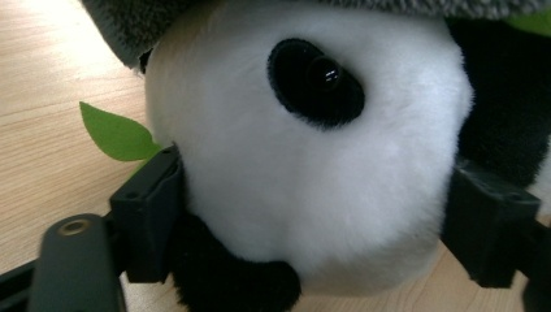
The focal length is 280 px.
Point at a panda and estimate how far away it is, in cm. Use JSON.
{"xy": [251, 70], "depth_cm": 8.7}
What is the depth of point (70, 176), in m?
0.134
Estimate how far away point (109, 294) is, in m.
0.047
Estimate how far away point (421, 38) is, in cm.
7.8
